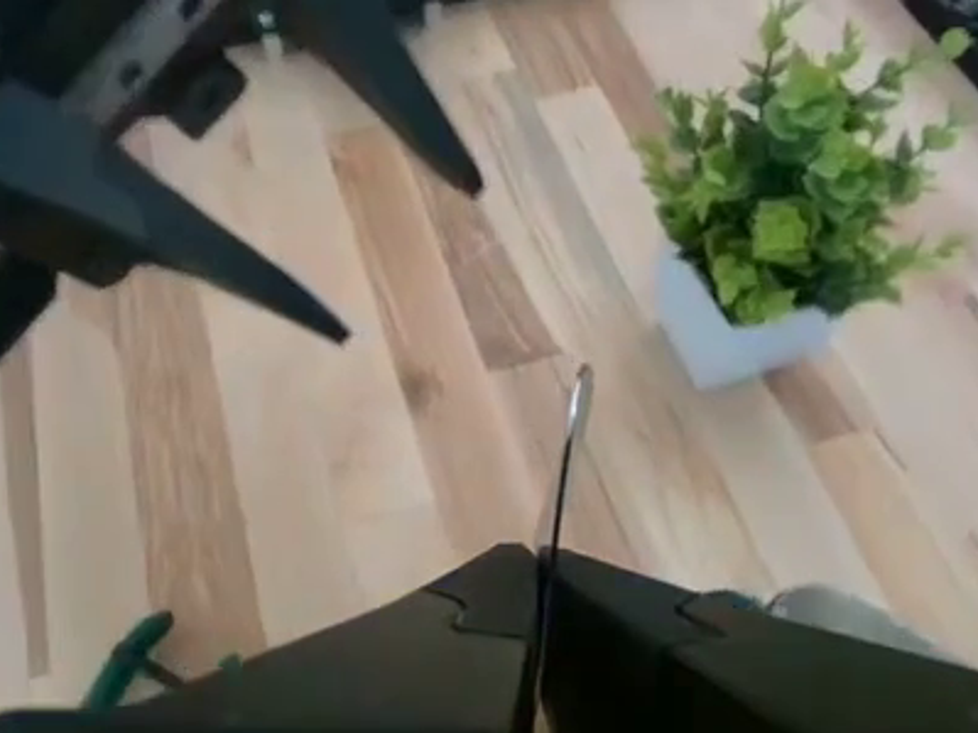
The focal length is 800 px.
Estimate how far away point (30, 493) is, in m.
0.372
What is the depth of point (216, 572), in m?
0.354
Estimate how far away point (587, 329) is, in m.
0.416
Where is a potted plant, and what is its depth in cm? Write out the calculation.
Location: (783, 170)
Opposite edges: (653, 188), (913, 201)
Size in pixels = √((913 − 653)² + (201 − 188)²) = 260 px
True size ≈ 9.8 cm
Distance = focal length × true size / size in pixels = 800 × 9.8 / 260 = 30.2 cm
